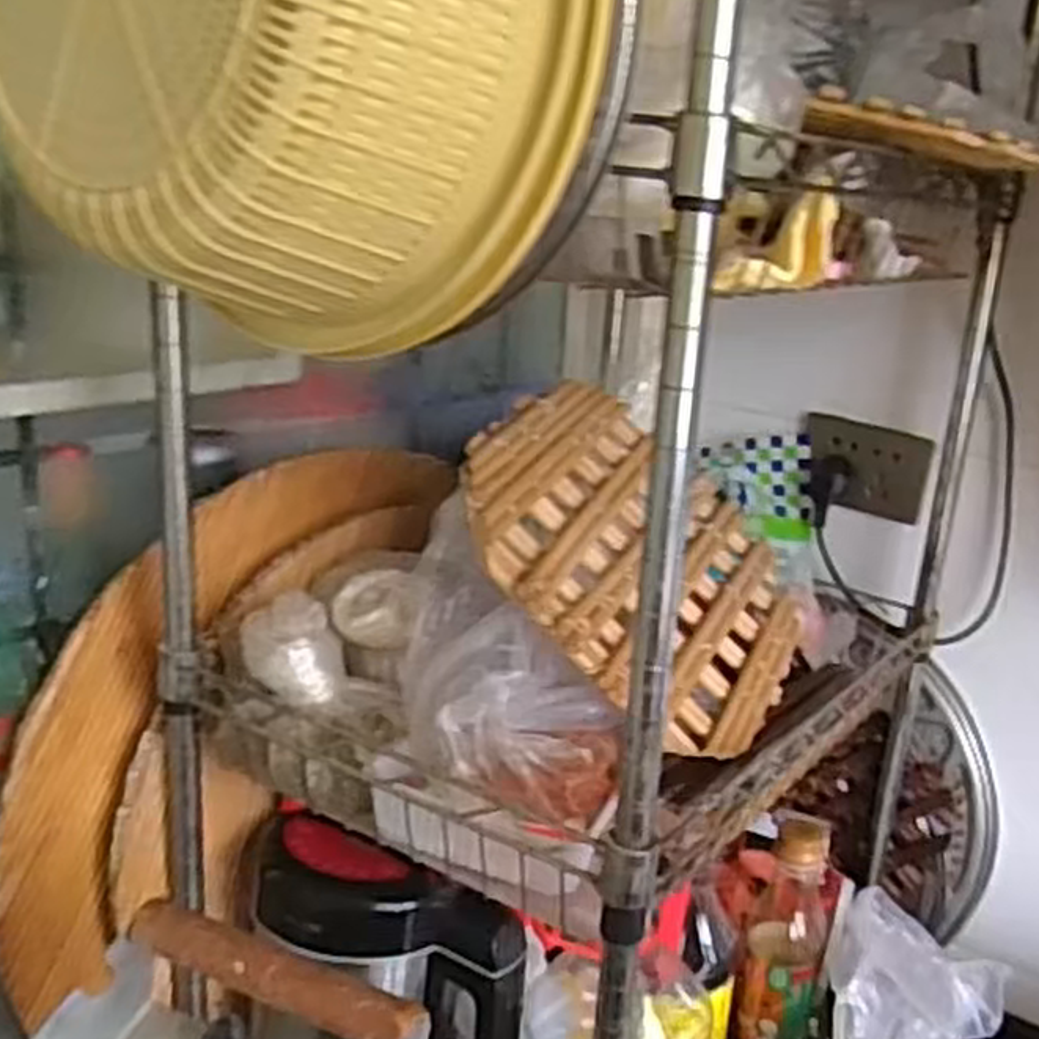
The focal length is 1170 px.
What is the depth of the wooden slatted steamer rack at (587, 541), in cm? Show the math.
Opposite edges: (475, 437), (764, 726)
Actual span ≈ 27.0 cm
Span in the image = sqrt((764 - 475)^2 + (726 - 437)^2) = 409 px
Distance = focal length * actual span / span in the image = 1170 * 27.0 / 409 = 77.2 cm
